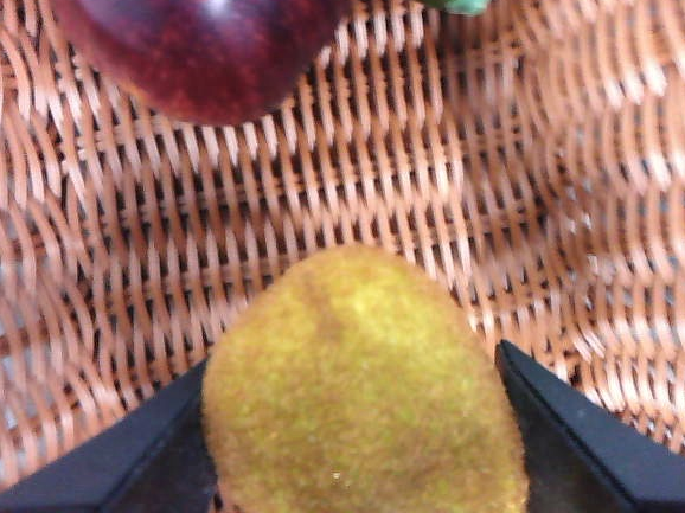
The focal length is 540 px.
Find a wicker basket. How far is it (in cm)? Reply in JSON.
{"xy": [454, 180], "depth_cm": 15.1}
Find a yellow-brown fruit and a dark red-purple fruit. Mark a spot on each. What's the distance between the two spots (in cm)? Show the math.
Yellow-brown fruit: at (359, 393), depth ≈ 8.1 cm
Dark red-purple fruit: at (206, 15), depth ≈ 9.7 cm
Gap in the image plane ≈ 6.9 cm
Depth gap = 9.7 − 8.1 = 1.6 cm
Total distance = √(gap in the image plane² + depth gap²) = √(6.9² + 1.6²) = 7.1 cm
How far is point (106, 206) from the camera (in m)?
0.147
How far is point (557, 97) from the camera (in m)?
0.139
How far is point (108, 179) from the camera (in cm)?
14.7
